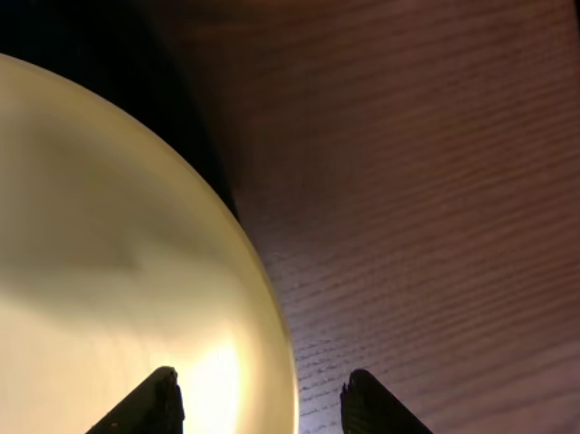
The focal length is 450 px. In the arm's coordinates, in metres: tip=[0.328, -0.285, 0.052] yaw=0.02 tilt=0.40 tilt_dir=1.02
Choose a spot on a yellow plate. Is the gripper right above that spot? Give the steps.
Yellow plate: at (42, 264)
Where the gripper would land: (237, 346)
Offset right in the picture ≈ -0.053 m
Offset up in the picture ≈ 0.022 m
Picture right, in the arm's axes = (cos(yaw), sin(yaw)) = (cos(0.02), sin(0.02)) = (1.000, 0.020)
Picture up, in the arm's axes = (-sin(yaw), cos(yaw)) = (-0.020, 1.000)
Move = offset right × picture right + offset up × picture up = -0.053 × (1.000, 0.020) + 0.022 × (-0.020, 1.000) = (-0.053, 0.021) m
New position = tip + move = (0.328, -0.285) + (-0.053, 0.021) = (0.275, -0.264) m
Distance to move = √((-0.053)² + 0.021²) = 0.057 m
Lined up (within 0.02 m)? 0.057 ≥ 0.02, so no
